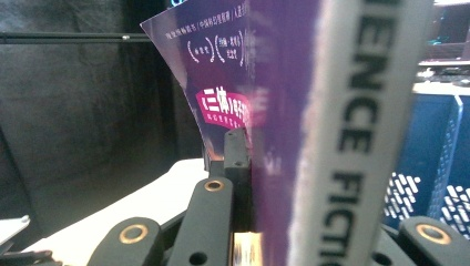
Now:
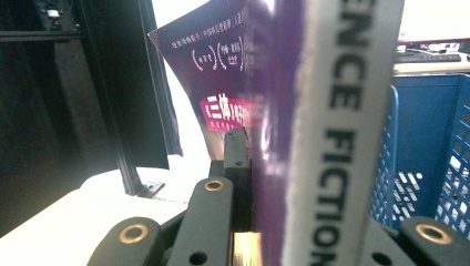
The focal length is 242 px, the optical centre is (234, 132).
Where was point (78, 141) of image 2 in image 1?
[176, 128]
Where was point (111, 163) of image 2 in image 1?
[197, 152]
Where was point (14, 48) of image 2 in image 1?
[147, 47]
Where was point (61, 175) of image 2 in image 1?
[160, 154]
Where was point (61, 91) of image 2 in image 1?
[171, 84]
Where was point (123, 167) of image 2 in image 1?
[207, 157]
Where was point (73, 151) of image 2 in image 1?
[171, 136]
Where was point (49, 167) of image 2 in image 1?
[153, 146]
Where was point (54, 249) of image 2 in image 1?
[177, 209]
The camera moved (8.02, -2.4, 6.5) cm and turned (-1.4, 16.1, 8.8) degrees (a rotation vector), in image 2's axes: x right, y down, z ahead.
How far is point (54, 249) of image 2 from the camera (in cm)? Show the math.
Match in image 1: (177, 209)
Lens distortion: small
With the camera's turn undone = (177, 209) rotated by (1.4, -16.1, -8.8) degrees = (113, 225)
Disparity in x = 113 − 54 = 59 px
Pixels from centre = 113 − 234 = -121 px
Depth = (focal length × move right − pixels from centre × move ahead) ÷ disparity = (242 × 8.02 − (-121) × 6.5) ÷ 59 = (1940.84 − (-786.5)) ÷ 59 = 2727.34 ÷ 59 = 46.2 cm
